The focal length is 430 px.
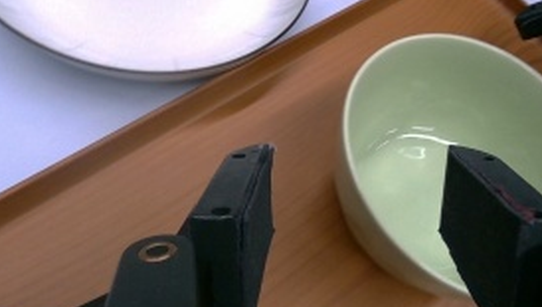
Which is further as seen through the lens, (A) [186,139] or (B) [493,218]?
(A) [186,139]

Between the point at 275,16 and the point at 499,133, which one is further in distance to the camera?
the point at 275,16

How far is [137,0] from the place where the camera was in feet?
0.820

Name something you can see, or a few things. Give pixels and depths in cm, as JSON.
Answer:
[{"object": "tray", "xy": [93, 206], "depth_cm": 19.9}, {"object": "bowl", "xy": [451, 119], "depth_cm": 22.7}]

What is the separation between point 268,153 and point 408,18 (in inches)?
8.99

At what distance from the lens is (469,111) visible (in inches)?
8.68

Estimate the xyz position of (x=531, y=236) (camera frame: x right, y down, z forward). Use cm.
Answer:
(4.4, 1.4, 6.8)

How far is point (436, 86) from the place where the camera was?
21.6 cm

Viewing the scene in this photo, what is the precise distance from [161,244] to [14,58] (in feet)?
0.651

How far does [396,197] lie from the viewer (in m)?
0.226

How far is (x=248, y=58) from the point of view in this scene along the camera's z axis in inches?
8.81

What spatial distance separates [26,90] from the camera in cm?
22.1

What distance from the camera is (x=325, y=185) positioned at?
0.223m

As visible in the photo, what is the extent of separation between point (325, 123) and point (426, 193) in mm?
68

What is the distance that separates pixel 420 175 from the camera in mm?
230

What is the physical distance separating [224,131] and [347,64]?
90mm

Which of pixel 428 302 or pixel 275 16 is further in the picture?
pixel 275 16

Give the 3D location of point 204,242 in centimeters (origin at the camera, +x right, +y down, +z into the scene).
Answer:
(-1.1, 1.5, 7.5)
